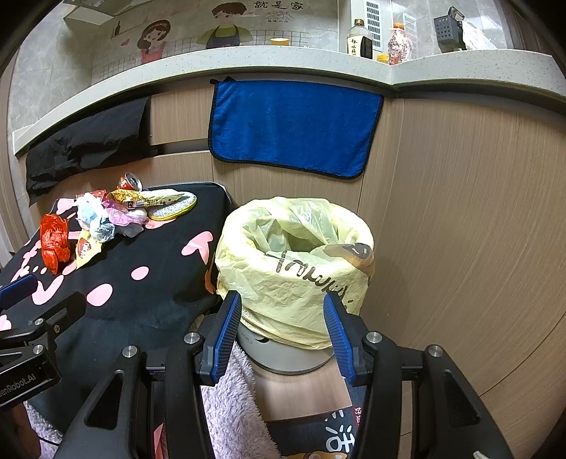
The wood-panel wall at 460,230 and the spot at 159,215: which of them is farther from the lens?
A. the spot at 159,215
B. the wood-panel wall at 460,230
A.
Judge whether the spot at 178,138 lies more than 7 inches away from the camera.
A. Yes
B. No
A.
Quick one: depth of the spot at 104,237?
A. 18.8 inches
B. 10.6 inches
B.
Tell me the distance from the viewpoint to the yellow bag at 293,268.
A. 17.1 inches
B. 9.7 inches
B.
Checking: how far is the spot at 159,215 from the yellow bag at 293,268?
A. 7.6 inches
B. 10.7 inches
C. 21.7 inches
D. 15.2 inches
B.
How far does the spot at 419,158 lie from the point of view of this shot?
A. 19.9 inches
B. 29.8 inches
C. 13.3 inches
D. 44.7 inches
C.
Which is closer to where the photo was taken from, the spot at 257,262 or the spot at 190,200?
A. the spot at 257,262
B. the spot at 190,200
A.
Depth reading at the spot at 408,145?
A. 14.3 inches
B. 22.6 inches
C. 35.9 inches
A.
